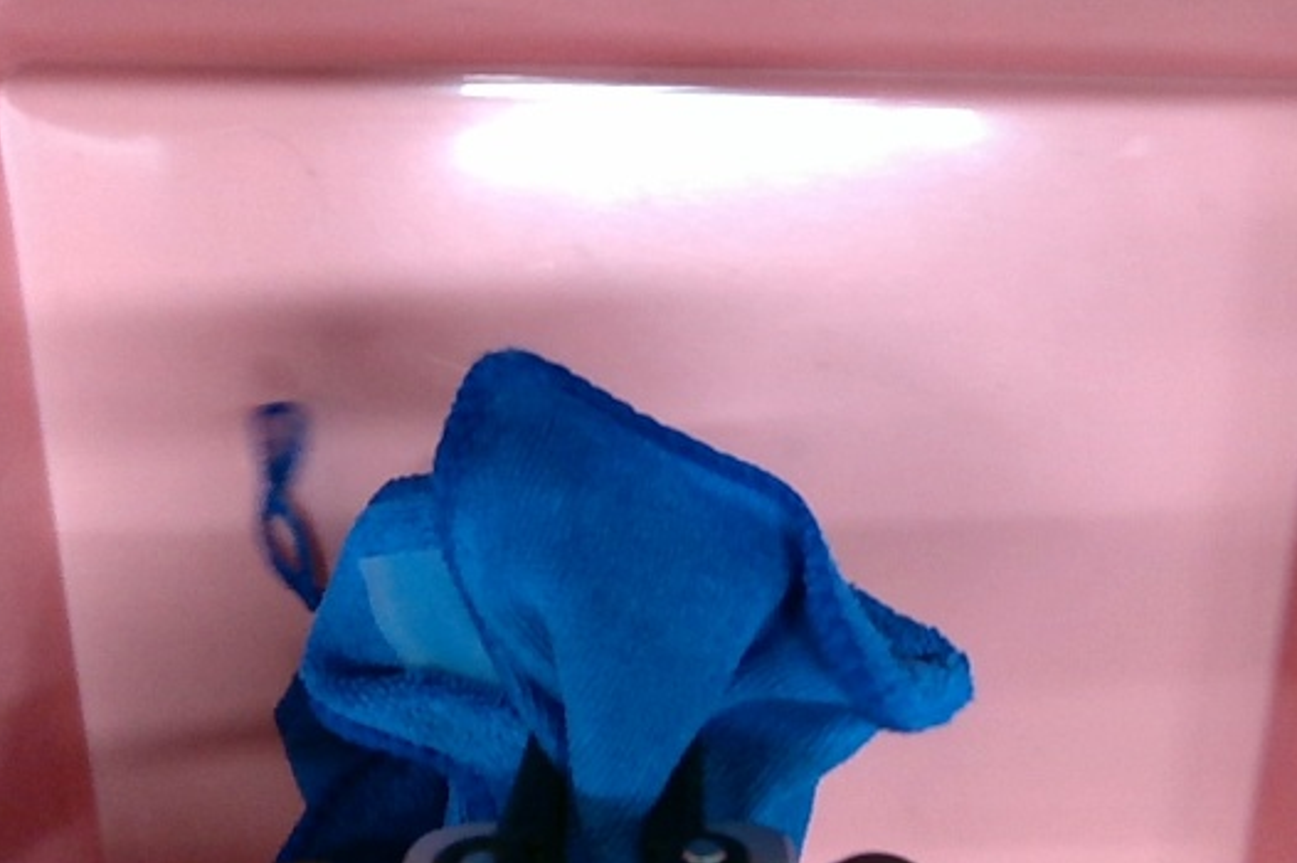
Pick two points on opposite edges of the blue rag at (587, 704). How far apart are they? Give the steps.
True size: about 8.8 cm
Edge pixels: (340, 555), (802, 834)
Apparent size = sqrt((802 - 340)^2 + (834 - 555)^2) = 540 px
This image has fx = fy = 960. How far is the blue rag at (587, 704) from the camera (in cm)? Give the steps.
Distance = focal length * true size / apparent size = 960 * 8.8 / 540 = 15.6 cm
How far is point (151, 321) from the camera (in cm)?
20.5
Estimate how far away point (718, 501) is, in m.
0.149
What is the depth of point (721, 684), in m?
0.140
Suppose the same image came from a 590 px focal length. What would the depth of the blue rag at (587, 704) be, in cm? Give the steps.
Distance = focal length * true size / apparent size = 590 * 8.8 / 540 = 9.6 cm
